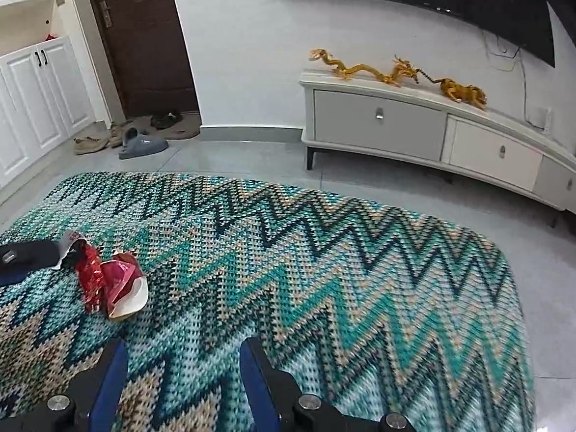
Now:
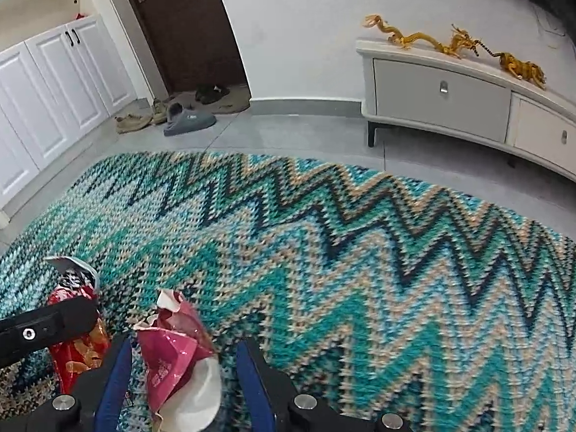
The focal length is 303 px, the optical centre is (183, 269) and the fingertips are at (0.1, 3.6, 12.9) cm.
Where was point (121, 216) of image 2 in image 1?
[109, 222]
